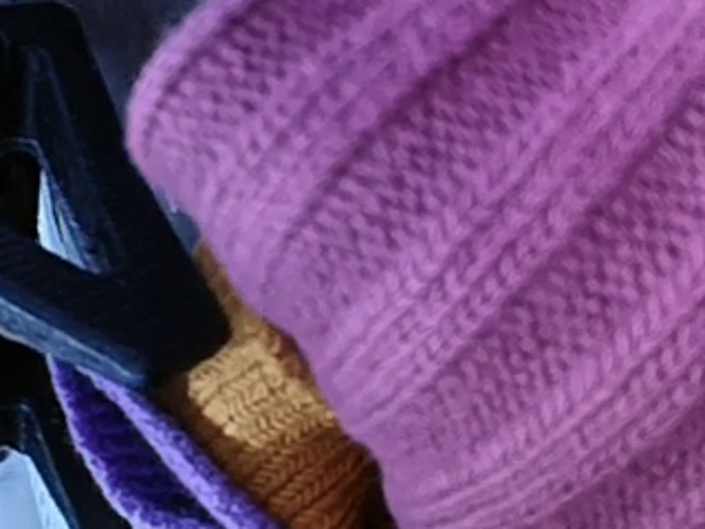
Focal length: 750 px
Question: Has pixel (148, 309) got more than 20 centimetres of space between it and the camera?
Answer: no

Question: Which is nearer to us in this shot, pixel (3, 422) or pixel (124, 203)?
Answer: pixel (124, 203)

Question: Find the distance between pixel (175, 331) and the camera. I need it in cm. Roughly is fine.
Answer: 8 centimetres

Question: Do you think pixel (199, 411) or pixel (360, 36) is closer to the camera?
Answer: pixel (360, 36)

